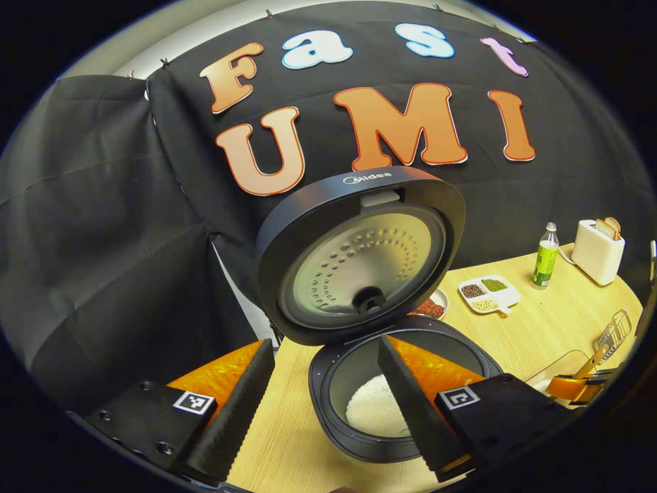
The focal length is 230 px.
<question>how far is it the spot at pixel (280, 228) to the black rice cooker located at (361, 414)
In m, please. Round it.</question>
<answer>0.35 m</answer>
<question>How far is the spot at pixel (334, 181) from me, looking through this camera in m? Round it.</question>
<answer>0.17 m</answer>
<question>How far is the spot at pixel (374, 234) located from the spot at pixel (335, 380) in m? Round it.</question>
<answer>0.23 m</answer>
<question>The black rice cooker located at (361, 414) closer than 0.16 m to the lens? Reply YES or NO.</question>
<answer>NO</answer>
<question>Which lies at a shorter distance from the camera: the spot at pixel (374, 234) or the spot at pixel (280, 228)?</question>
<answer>the spot at pixel (280, 228)</answer>
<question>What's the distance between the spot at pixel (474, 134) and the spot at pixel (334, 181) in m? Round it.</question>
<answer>0.61 m</answer>
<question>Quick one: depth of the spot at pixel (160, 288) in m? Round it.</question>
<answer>0.57 m</answer>
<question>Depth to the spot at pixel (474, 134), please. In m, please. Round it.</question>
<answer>0.47 m</answer>
